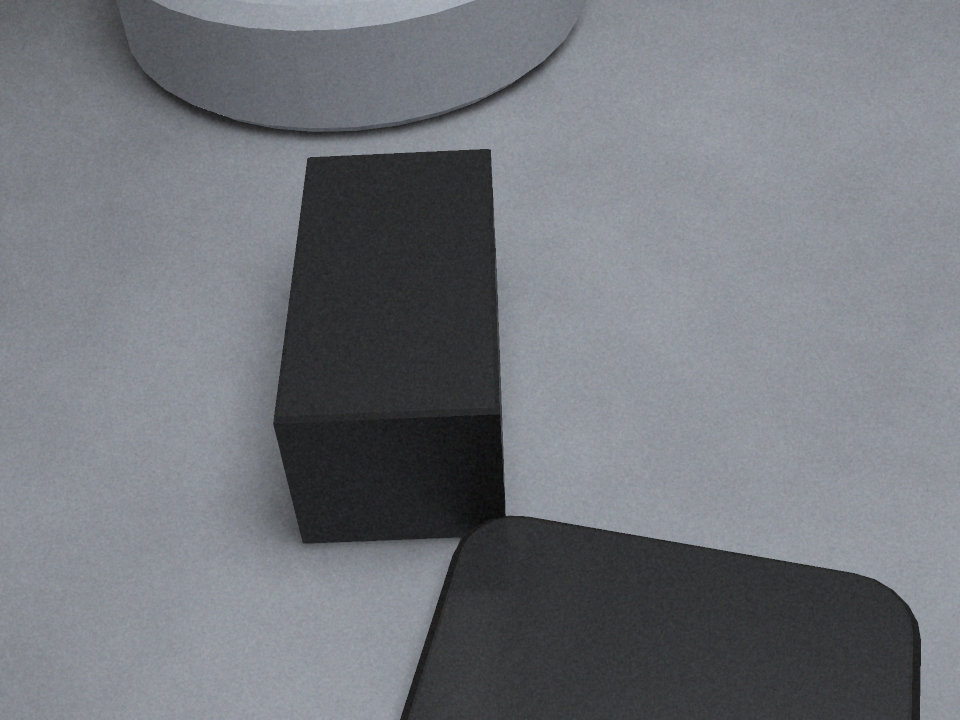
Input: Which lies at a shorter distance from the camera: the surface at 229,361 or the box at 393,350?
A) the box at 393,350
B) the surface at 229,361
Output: A
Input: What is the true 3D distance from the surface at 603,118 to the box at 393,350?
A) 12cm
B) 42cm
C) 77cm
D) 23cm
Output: A
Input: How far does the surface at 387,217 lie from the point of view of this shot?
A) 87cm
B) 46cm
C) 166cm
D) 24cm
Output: D
